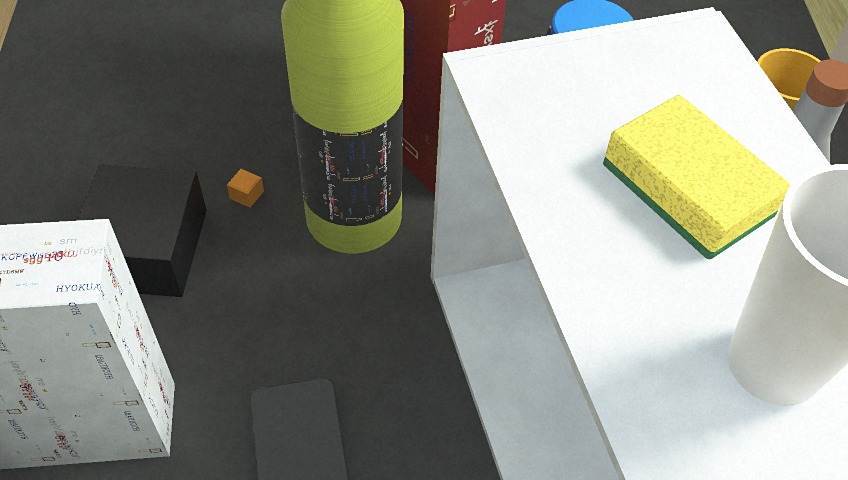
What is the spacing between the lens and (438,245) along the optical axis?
2.498 ft

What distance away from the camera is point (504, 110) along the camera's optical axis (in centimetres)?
57.5

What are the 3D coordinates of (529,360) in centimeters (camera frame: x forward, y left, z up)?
(75.3, -8.6, -9.8)

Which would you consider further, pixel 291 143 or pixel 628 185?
pixel 291 143

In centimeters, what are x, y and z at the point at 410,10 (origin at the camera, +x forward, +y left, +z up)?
(73.1, 1.1, 18.2)

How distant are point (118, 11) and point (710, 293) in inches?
29.99

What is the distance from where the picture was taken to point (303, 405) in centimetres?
72.3

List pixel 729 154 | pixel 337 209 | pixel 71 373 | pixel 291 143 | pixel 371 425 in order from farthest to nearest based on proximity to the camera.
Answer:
pixel 291 143 > pixel 337 209 > pixel 371 425 > pixel 71 373 > pixel 729 154

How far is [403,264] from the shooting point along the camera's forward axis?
2.681 ft

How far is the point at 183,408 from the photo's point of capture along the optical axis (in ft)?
2.39

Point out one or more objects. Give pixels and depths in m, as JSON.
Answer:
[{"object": "sponge", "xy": [695, 175], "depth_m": 0.509}, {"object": "box", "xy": [150, 222], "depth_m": 0.768}]

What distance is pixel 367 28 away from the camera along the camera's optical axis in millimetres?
634

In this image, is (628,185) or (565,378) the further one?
(565,378)

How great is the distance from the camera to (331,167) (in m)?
0.73

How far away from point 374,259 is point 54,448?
11.83 inches

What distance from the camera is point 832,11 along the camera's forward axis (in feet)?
8.25

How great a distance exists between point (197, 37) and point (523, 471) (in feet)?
1.91

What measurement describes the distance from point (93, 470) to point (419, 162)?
15.02 inches
